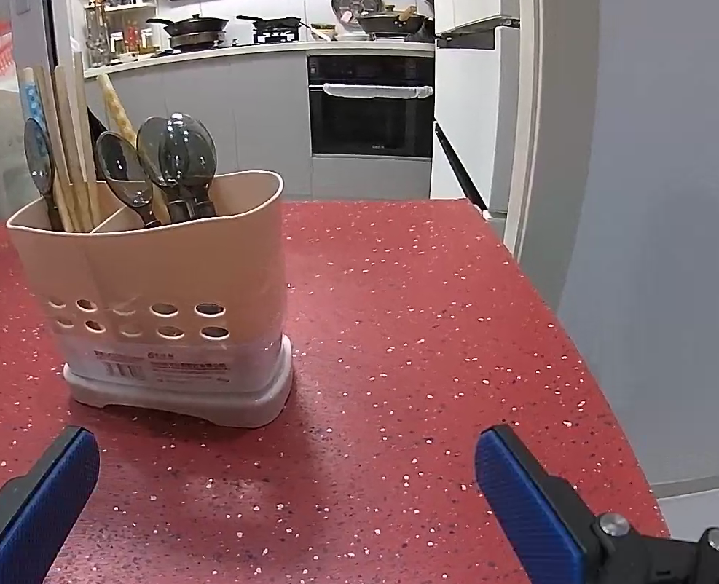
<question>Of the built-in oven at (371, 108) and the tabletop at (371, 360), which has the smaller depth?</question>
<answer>The tabletop</answer>
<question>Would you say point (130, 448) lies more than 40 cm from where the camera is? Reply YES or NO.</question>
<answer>NO</answer>
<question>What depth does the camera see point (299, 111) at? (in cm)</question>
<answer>About 182.1 cm</answer>
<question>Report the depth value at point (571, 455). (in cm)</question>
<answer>About 23.2 cm</answer>
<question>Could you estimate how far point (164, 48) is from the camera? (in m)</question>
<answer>About 2.019 m</answer>
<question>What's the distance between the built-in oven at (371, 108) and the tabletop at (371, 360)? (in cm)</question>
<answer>About 170.7 cm</answer>
